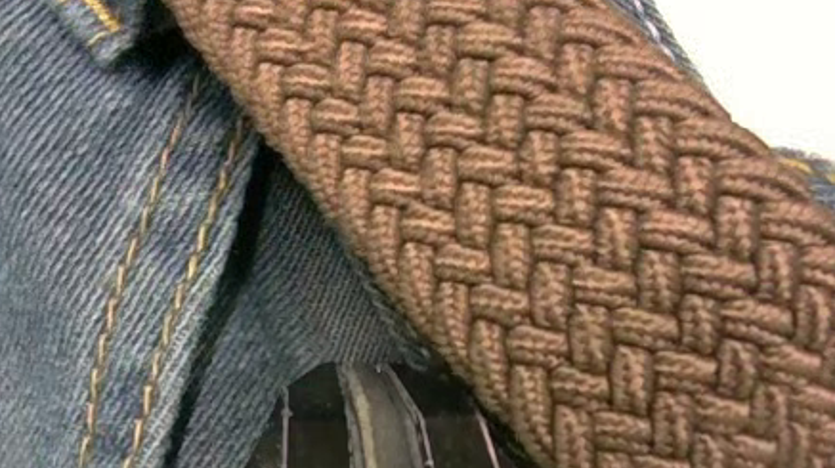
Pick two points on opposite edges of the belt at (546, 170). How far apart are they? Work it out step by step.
True size ≈ 3.5 cm
Endpoints: (396, 305), (669, 60)
Apparent size = √((669 - 396)² + (305 - 60)²) = 367 px
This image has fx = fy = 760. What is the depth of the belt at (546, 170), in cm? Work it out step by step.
Distance = focal length × true size / apparent size = 760 × 3.5 / 367 = 7.2 cm
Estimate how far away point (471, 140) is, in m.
0.072
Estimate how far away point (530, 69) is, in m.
0.073
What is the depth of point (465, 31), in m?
0.074
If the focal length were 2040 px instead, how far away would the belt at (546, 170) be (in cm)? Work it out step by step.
Distance = focal length × true size / apparent size = 2040 × 3.5 / 367 = 19.5 cm
